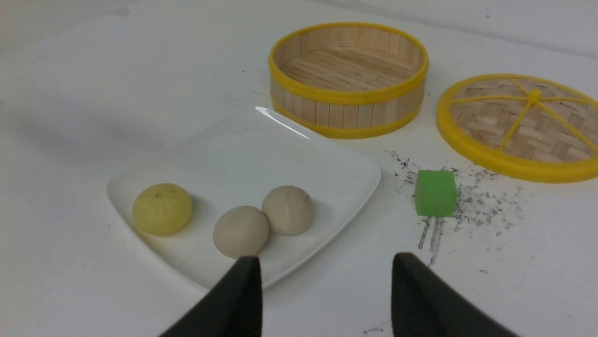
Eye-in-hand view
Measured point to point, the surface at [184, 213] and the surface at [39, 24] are 29.5 in apart.
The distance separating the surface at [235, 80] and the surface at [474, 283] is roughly 18.4 in.
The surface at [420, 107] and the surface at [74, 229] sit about 17.8 in from each other.
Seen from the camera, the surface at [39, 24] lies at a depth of 35.4 in.
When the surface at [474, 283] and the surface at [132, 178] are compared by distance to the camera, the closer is the surface at [474, 283].
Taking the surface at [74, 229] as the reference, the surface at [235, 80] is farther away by 9.1 in.
